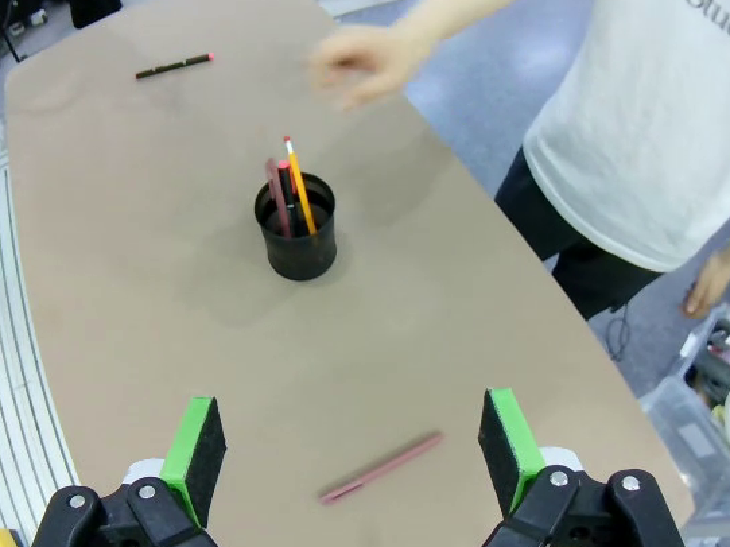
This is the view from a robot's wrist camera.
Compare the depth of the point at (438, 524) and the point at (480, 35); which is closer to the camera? the point at (438, 524)
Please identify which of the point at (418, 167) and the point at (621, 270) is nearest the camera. the point at (418, 167)
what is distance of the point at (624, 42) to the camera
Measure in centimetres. ~46.6 centimeters
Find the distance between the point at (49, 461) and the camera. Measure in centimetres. ~56.5 centimeters
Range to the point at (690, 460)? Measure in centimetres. ~131.0 centimeters
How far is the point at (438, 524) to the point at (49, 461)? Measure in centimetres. ~54.0 centimeters
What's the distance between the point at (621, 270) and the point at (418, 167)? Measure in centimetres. ~39.0 centimeters
